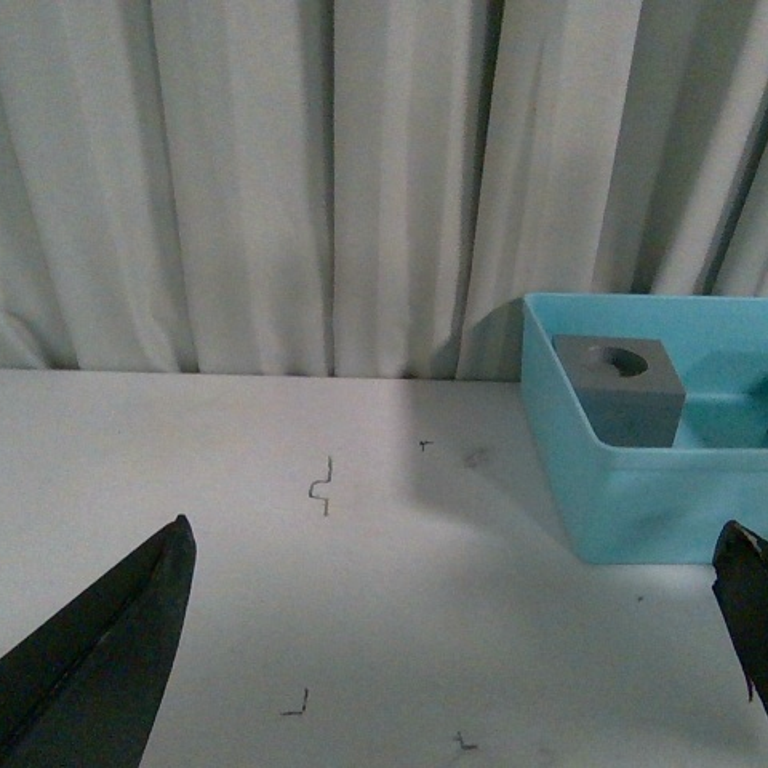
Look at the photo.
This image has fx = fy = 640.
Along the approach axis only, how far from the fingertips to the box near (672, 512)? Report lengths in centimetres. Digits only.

23.0

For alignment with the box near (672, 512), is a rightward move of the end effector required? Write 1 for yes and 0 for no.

1

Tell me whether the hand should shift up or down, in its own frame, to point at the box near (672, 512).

down

